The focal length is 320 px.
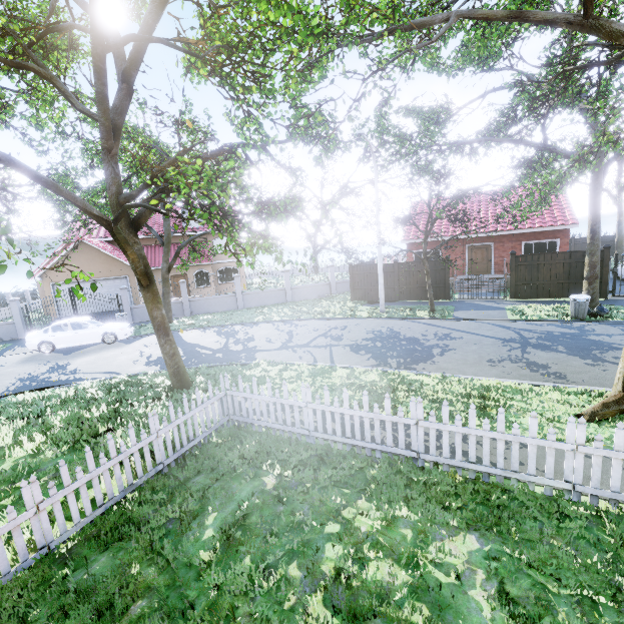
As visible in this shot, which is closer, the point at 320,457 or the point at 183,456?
the point at 320,457

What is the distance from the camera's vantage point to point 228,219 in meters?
6.29

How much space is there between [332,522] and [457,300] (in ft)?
56.3

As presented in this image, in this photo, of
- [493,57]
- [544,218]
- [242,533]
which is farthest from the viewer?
[544,218]

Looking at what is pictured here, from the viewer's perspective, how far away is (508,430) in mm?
6132

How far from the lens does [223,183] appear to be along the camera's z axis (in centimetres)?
451

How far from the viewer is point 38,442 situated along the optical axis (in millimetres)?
6773

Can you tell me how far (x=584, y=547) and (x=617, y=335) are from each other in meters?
10.6

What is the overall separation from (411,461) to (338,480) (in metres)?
1.26

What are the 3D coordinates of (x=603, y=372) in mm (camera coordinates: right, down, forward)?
(7584, 1560, 8438)

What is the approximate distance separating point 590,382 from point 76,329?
2084 centimetres

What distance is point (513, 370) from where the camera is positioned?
356 inches

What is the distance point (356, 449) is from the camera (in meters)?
5.93

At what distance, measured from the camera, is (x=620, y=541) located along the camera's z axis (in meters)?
3.68

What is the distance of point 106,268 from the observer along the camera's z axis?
24.1 metres

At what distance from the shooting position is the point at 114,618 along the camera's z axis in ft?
10.8

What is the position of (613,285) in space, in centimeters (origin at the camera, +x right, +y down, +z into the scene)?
(1460, -127, 1569)

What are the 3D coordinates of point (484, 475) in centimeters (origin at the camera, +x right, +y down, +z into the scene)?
(260, 246, 488)

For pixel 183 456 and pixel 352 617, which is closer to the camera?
pixel 352 617

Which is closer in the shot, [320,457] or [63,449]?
[320,457]

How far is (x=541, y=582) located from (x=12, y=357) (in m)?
21.1

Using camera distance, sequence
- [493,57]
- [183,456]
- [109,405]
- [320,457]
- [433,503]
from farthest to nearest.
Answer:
[493,57]
[109,405]
[183,456]
[320,457]
[433,503]

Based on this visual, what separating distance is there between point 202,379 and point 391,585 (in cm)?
794
